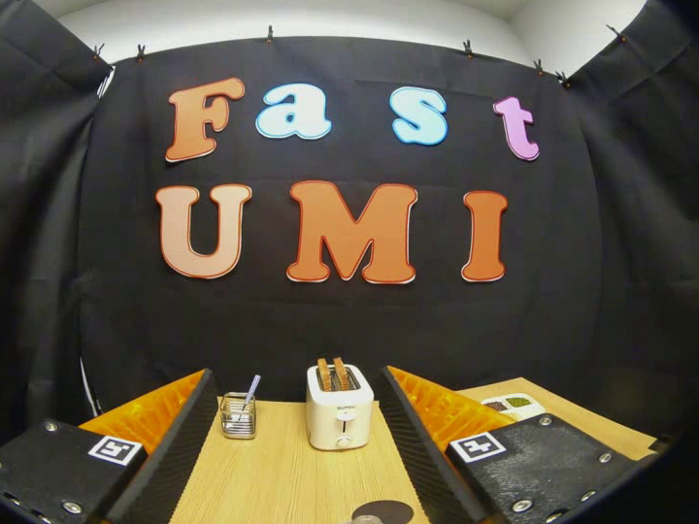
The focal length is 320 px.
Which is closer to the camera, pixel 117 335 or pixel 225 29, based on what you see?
pixel 117 335

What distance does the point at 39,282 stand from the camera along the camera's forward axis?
1.788ft

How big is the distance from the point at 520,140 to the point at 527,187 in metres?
0.193

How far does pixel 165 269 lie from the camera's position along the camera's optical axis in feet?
2.471

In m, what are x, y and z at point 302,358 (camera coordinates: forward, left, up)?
(0.788, 0.115, -0.290)

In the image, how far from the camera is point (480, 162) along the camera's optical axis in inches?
33.72

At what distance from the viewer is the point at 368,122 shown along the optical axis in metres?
0.820

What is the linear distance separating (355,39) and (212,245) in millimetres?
912

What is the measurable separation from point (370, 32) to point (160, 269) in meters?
1.204

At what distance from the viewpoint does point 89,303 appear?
27.74 inches

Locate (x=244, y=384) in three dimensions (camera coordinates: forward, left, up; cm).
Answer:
(77.2, 27.1, -38.9)

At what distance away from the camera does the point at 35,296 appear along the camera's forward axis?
1.725 feet

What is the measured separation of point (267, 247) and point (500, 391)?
0.806 m

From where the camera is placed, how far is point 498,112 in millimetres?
873

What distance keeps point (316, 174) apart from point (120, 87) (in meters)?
0.826

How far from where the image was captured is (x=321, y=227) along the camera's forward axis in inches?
31.11

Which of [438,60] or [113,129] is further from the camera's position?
[438,60]

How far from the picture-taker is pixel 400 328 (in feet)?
2.689

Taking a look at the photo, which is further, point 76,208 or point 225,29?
point 225,29

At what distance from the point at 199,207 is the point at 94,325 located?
532mm

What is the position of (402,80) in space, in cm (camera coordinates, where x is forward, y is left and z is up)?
(83.9, -19.2, 64.6)
